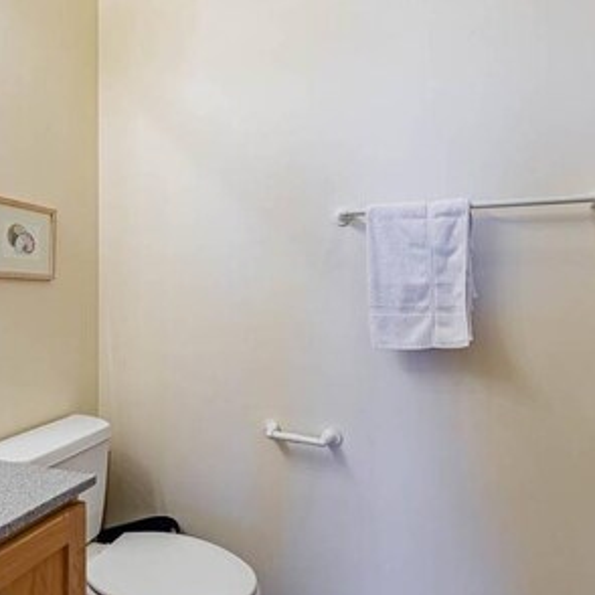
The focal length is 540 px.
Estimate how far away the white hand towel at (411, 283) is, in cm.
139.6
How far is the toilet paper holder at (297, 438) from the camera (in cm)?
162.5
